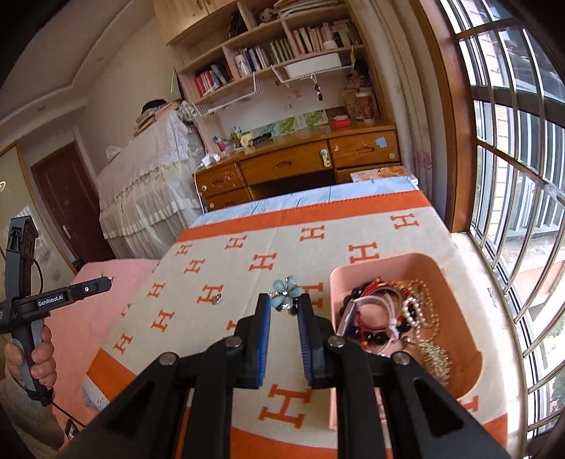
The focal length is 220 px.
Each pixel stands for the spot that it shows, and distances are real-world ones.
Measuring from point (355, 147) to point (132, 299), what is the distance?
3.397 ft

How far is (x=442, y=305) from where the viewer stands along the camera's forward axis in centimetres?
18.0

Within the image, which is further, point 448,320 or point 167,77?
point 167,77

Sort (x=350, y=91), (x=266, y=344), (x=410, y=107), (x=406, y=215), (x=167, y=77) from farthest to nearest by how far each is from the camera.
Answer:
(x=167, y=77) > (x=350, y=91) > (x=410, y=107) > (x=406, y=215) > (x=266, y=344)

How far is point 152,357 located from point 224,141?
4.969ft

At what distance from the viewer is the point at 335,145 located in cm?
92.3

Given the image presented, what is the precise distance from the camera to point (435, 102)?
538mm

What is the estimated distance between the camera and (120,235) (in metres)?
1.65

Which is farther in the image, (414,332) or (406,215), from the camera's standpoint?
(406,215)

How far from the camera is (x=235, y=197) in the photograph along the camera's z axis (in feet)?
4.10

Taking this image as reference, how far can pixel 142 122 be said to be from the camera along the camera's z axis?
4.170 ft

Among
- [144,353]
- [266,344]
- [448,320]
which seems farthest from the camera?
[144,353]

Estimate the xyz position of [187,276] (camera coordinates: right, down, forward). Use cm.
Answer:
(-20.3, 7.1, 42.2)

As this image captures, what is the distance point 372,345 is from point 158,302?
15.57 inches

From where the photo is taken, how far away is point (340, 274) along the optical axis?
0.25 meters

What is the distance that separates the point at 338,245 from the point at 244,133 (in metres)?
1.47

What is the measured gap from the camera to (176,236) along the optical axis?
1456 mm

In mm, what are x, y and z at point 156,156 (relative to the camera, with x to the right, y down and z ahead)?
(-905, -620, 1258)

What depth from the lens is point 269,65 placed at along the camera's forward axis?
1.05 m

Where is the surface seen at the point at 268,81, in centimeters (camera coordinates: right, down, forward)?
(-10.6, -114.6, 121.1)

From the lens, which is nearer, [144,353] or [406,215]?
[144,353]

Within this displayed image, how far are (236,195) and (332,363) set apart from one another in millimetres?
1247

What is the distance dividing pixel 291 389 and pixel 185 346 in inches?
6.96
